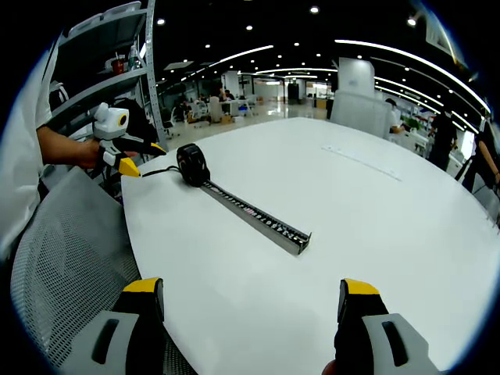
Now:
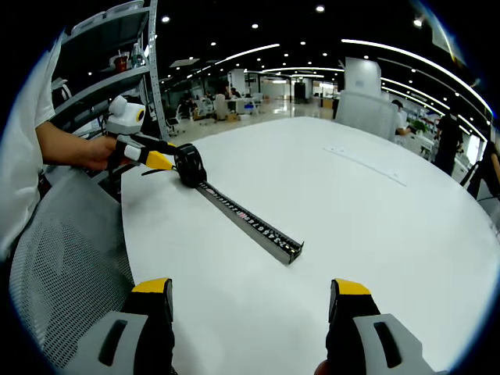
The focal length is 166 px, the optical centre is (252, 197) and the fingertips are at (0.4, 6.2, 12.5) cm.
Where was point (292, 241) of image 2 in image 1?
[300, 233]
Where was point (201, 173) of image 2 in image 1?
[205, 173]
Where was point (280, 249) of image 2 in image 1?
[289, 241]
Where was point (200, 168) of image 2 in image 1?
[203, 167]
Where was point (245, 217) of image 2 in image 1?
[252, 213]
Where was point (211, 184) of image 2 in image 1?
[215, 183]
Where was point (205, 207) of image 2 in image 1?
[211, 205]
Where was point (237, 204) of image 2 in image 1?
[243, 201]
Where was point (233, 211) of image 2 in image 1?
[240, 207]
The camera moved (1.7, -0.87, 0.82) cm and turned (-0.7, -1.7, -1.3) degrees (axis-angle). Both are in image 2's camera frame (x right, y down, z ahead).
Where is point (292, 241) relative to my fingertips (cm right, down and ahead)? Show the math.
In image 1: (300, 233)
Lens distortion: small
Corrected for the turn = (300, 233) rotated by (0.7, 1.7, 1.3) degrees = (304, 232)
Shift in x = 304 − 292 = 12 px
Pixels from centre = 304 − 252 = 52 px
Depth = (focal length × move right − pixels from centre × move ahead) ÷ shift = (166 × 1.7 − 52 × 0.82) ÷ 12 = (282.2 − 42.64) ÷ 12 = 239.56 ÷ 12 = 20.0 cm
Right of the camera ≈ 5.1 cm
Down from the camera ≈ 5.6 cm
From the fingertips = (right, down, depth) − fingertips = (5.1, 5.6, 20.0) − (0.4, 6.2, 12.5) = (4.7, -0.6, 7.5) cm
Between the fingers? no
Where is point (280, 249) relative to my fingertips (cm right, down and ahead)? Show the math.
In image 1: (289, 241)
Lens distortion: small
Corrected for the turn = (289, 241) rotated by (0.7, 1.7, 1.3) degrees = (293, 240)
Shift in x = 293 − 280 = 13 px
Pixels from centre = 293 − 252 = 41 px
Depth = (focal length × move right − pixels from centre × move ahead) ÷ shift = (166 × 1.7 − 41 × 0.82) ÷ 13 = (282.2 − 33.62) ÷ 13 = 248.58 ÷ 13 = 19.1 cm
Right of the camera ≈ 3.4 cm
Down from the camera ≈ 6.3 cm
From the fingertips = (right, down, depth) − fingertips = (3.4, 6.3, 19.1) − (0.4, 6.2, 12.5) = (3.0, 0.1, 6.6) cm
Between the fingers? no
